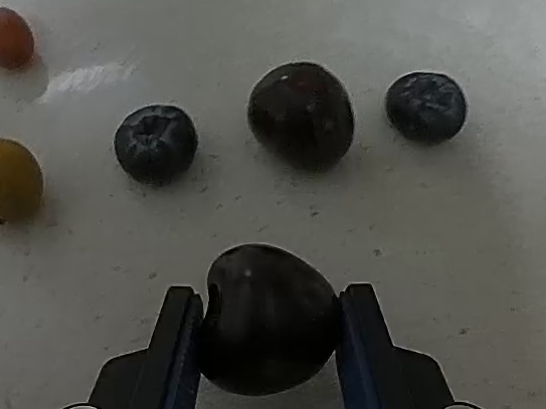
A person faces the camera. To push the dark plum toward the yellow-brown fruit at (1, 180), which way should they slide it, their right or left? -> Right
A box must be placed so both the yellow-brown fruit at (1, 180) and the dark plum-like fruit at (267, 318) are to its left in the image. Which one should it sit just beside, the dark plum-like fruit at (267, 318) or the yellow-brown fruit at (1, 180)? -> The dark plum-like fruit
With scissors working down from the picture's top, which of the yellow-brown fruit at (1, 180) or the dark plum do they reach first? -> The dark plum
